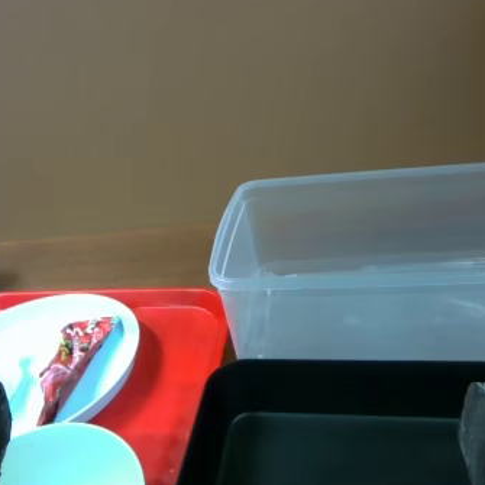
- how far ahead of the gripper tips is the red serving tray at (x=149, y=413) along its axis
In mm, please. Tell me briefly.
- The red serving tray: 184mm.
- do i go right to grab the red serving tray? Answer yes or no.
- no
- How far should the end effector advance along its axis to be level with the round plate at (x=2, y=349)? In mm, please. Tell me briefly.
- About 268mm, forward only.
- How far left/right must the TCP travel to sit in line with the round plate at (x=2, y=349)? In mm, please. Tell me briefly.
- Estimate: 213mm to the left.
